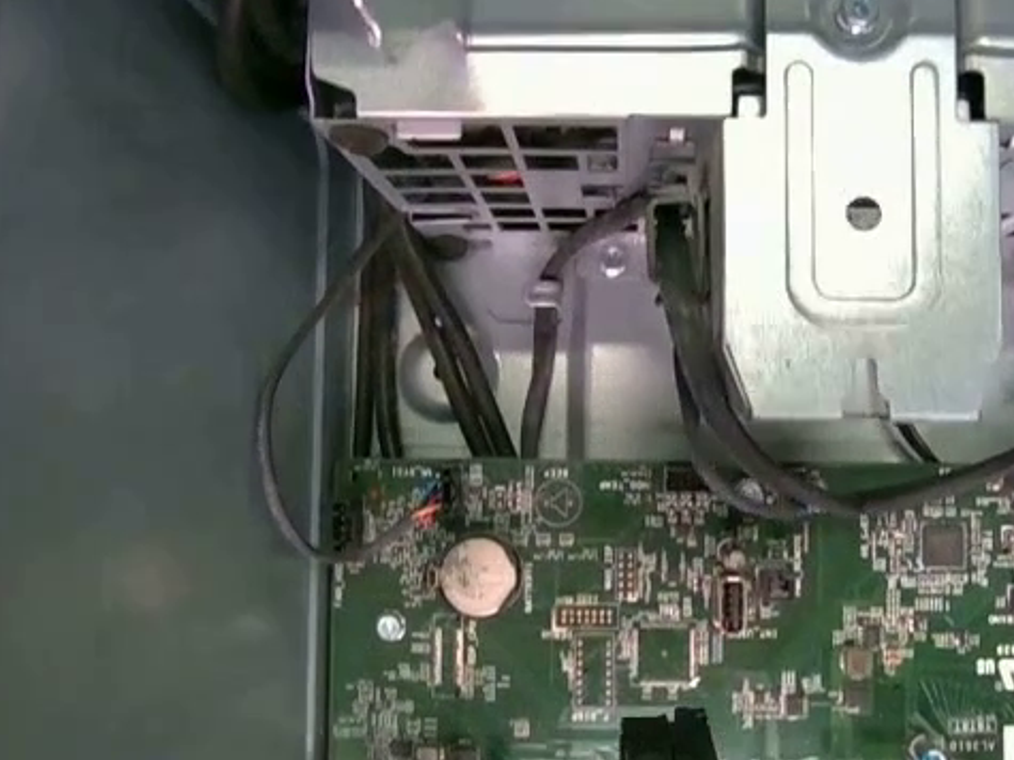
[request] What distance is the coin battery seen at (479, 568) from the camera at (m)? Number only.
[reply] 0.218
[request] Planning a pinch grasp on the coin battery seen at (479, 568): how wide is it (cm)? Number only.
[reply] 2.0
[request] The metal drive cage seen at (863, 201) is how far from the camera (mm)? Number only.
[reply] 148
